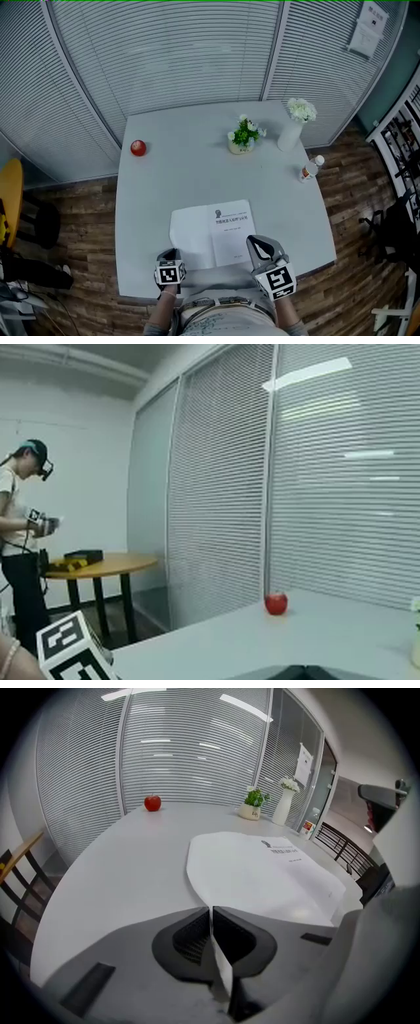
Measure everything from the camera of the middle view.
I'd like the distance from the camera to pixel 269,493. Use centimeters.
116.4 centimeters
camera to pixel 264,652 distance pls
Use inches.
17.7 inches
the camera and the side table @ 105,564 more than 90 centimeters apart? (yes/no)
yes
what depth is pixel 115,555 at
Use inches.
86.2 inches
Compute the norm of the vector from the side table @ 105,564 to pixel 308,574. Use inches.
61.0 inches
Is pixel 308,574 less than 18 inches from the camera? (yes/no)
no
